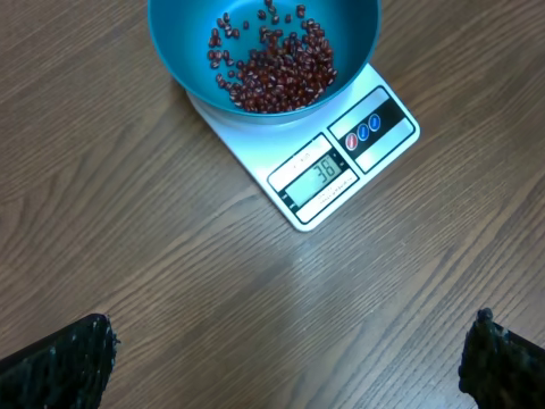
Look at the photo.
**Question:** What depth does the camera see the spot at pixel [286, 341] at, in millimetres? Format: JSON
**Answer:** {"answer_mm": 331}

**Question:** Which would the camera see as farther away: the spot at pixel [338, 376] or the spot at pixel [32, 36]? Format: JSON
**Answer:** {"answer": "spot at pixel [32, 36]"}

**Question:** The spot at pixel [170, 249] from the spot at pixel [32, 36], distance, in millimetres? Format: JSON
**Answer:** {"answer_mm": 256}

